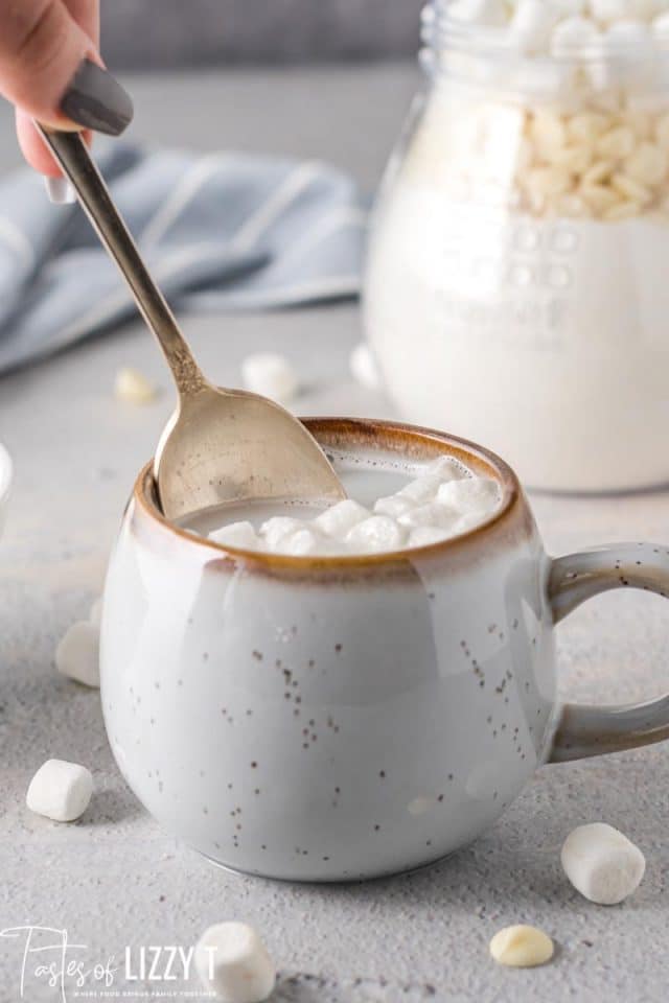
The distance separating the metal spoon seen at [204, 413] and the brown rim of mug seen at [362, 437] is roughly 35mm.
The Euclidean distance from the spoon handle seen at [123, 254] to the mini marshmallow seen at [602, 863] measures 165mm.
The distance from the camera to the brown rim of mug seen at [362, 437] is 506mm.
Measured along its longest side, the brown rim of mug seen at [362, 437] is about 76mm.
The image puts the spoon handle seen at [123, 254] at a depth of 504mm.
